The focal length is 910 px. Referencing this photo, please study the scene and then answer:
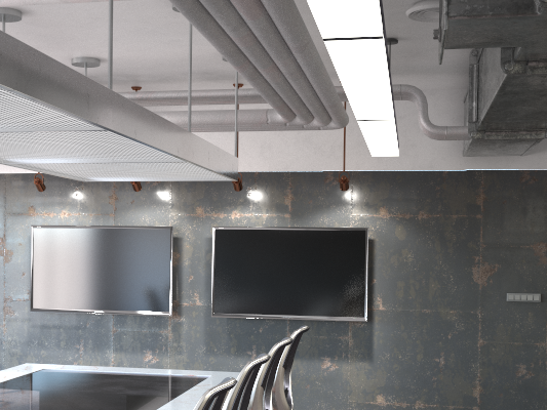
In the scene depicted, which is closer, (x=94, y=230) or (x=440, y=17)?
(x=440, y=17)

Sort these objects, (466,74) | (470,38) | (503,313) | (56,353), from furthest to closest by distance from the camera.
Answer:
(56,353)
(503,313)
(466,74)
(470,38)

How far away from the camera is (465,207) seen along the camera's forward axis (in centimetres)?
932

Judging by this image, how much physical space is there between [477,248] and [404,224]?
0.75 m

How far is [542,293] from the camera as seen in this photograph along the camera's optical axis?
916 cm

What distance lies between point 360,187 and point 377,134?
3.66 metres

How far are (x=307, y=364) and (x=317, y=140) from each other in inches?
91.7

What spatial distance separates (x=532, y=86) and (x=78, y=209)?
583 cm

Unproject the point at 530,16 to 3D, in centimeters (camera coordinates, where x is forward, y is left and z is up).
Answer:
(383, -103, 76)

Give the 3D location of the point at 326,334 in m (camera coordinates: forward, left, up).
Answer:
(9.45, -0.55, -1.35)

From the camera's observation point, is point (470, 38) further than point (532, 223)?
No

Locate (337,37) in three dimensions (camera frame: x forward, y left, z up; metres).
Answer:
(3.20, -0.22, 0.57)

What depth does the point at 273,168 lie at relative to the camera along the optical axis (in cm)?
963

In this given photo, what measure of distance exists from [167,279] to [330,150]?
85.9 inches

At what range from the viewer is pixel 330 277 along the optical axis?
935 cm

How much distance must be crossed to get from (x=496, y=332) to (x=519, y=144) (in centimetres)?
204

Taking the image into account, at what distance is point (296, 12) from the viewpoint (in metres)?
4.42

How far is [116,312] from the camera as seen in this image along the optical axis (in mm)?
9669

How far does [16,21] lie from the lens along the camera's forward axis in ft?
21.0

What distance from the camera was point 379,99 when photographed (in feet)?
14.8

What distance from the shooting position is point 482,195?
9.30 metres

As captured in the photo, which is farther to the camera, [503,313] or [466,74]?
[503,313]

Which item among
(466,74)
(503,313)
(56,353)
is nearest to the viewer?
(466,74)
